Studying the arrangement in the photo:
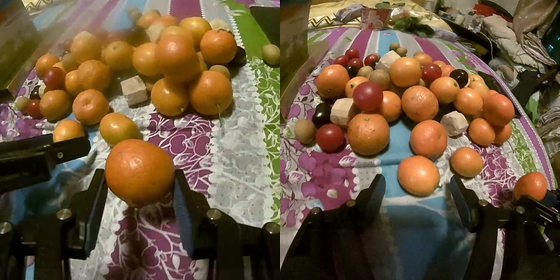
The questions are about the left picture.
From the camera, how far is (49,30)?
38.2cm

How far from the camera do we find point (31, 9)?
652 millimetres

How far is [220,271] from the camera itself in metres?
0.051

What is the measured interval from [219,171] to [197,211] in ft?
0.248

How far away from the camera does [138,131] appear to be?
186 mm

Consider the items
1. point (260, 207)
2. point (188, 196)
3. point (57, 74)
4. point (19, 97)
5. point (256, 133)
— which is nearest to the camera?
point (188, 196)

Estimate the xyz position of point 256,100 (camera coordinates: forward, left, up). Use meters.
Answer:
(0.171, -0.114, 0.037)

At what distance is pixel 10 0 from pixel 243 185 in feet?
1.494

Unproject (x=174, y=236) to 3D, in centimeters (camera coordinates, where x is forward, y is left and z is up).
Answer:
(12.9, -2.4, -6.8)

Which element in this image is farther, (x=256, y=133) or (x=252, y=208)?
(x=256, y=133)

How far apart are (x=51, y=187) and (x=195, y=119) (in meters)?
0.148

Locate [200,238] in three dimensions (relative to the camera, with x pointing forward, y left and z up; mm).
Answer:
(72, -24, -40)

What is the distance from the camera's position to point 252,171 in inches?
5.51

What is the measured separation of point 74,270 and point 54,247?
0.098 meters

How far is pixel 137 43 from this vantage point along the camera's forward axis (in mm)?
201

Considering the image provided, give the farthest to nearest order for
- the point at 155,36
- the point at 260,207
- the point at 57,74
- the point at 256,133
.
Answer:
1. the point at 57,74
2. the point at 155,36
3. the point at 256,133
4. the point at 260,207

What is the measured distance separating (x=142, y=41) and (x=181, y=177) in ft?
0.515

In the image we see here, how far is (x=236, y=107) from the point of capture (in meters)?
0.174

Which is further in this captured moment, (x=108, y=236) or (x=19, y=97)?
(x=19, y=97)

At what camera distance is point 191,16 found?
11.45 inches

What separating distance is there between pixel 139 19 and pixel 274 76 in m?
0.229

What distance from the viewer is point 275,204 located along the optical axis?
119 mm
